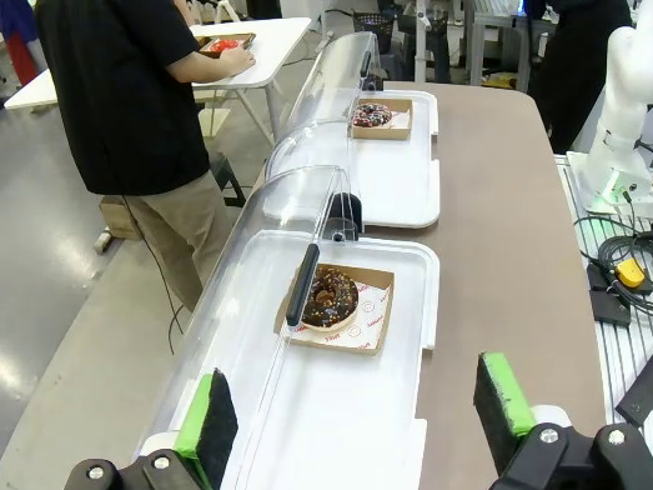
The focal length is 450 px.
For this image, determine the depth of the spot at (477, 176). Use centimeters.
Approx. 81 centimeters.

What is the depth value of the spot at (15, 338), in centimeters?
Approx. 169 centimeters.

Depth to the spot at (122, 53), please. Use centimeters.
Approx. 75 centimeters.

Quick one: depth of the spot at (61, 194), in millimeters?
Approx. 2384 millimeters.

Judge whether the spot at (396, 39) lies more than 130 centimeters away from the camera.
Yes.

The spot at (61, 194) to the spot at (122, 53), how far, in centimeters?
Approx. 202 centimeters.

